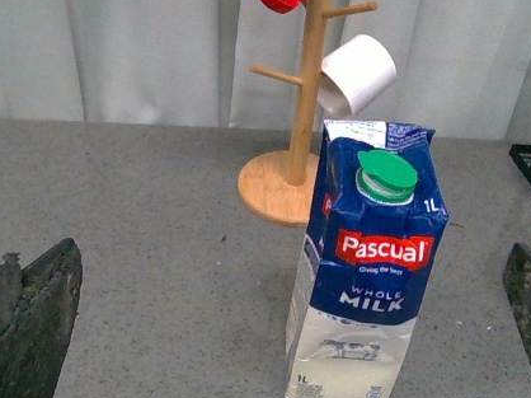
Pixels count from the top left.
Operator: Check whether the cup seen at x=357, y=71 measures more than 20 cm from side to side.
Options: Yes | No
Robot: No
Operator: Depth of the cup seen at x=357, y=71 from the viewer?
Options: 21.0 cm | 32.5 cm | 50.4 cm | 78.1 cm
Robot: 50.4 cm
